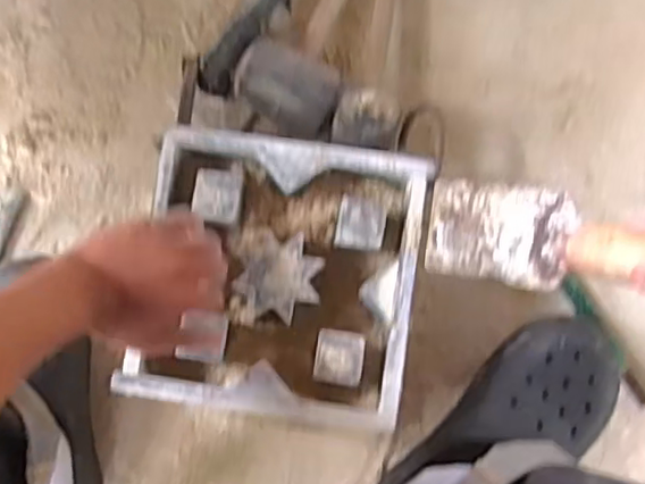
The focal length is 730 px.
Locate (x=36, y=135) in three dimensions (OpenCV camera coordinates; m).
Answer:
(-0.300, -0.111, 0.749)

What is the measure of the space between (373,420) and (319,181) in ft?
0.71

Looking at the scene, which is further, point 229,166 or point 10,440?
point 229,166

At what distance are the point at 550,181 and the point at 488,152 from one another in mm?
67

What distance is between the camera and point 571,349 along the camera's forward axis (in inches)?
25.66

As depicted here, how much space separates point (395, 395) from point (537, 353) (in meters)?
0.15

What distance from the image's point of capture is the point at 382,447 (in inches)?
27.73

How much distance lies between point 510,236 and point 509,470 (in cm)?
17.4

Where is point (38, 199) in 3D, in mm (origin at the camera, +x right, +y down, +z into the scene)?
(-296, -44, 738)

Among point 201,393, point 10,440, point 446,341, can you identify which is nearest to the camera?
point 10,440

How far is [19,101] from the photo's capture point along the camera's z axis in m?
0.75

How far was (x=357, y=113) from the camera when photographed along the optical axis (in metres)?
0.66

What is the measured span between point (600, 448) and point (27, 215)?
61.1 cm

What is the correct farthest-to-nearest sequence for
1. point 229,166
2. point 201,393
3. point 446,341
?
1. point 446,341
2. point 229,166
3. point 201,393

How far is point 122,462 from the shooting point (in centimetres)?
69.8

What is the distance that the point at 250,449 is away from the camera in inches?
27.84

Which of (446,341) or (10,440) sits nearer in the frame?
(10,440)

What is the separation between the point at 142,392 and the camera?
1.906ft

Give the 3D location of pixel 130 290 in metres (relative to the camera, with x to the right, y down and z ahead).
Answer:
(-0.133, 0.034, 0.492)

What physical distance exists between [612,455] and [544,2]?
1.510 feet

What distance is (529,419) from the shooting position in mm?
631

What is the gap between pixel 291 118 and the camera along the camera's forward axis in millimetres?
701
